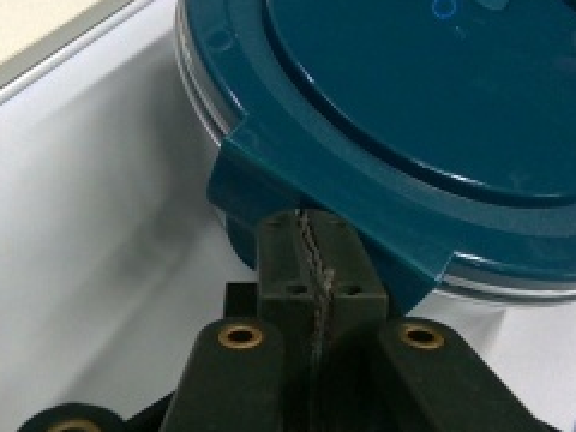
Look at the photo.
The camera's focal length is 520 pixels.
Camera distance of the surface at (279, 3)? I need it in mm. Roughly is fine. about 127 millimetres
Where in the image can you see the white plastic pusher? not visible
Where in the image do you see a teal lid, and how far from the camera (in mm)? (464, 94), 122 millimetres
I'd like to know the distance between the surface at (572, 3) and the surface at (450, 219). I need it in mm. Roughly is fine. about 114 millimetres
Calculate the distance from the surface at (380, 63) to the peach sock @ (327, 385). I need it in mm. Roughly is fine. peach sock not found
